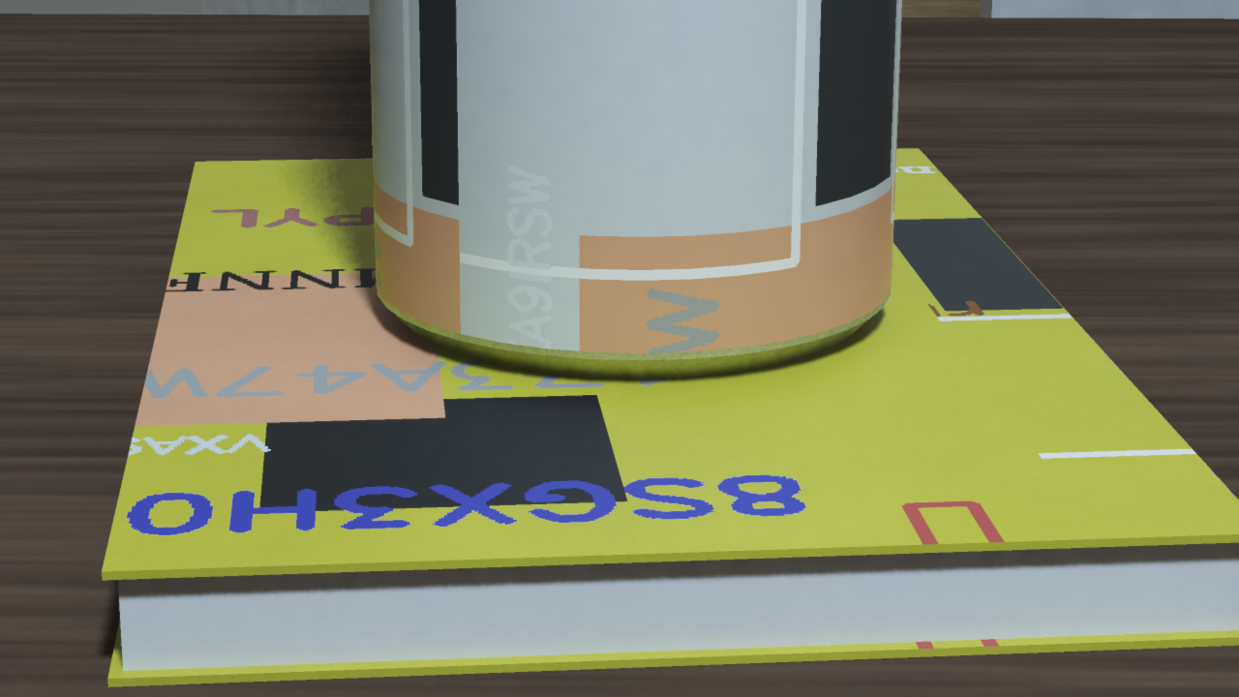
pixel [1136, 382] vs pixel [888, 607] depth delta: 0.096 metres
pixel [345, 665] distance from viewpoint: 0.294 metres
pixel [1232, 480] camera distance: 0.355 metres
camera range to pixel [845, 188]: 0.352 metres
pixel [611, 373] distance to camera: 0.349 metres
